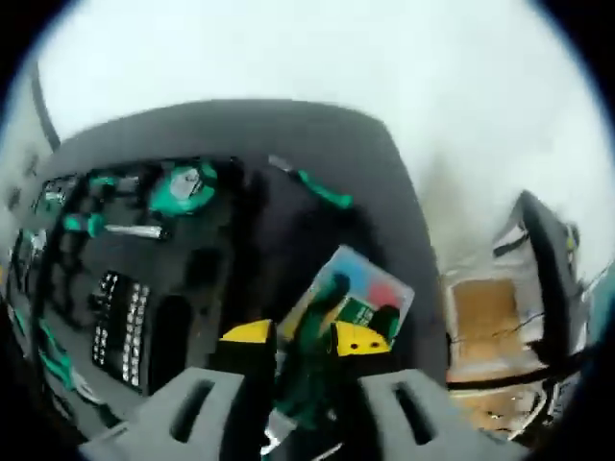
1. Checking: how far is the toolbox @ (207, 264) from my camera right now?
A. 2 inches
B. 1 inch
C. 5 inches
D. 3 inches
C.
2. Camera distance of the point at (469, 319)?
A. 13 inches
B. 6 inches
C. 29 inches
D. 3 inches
C.
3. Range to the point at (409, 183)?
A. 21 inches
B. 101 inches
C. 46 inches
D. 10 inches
D.
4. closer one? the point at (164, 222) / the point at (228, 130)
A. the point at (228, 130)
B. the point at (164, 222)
B.
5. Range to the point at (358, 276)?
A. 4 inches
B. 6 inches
B.
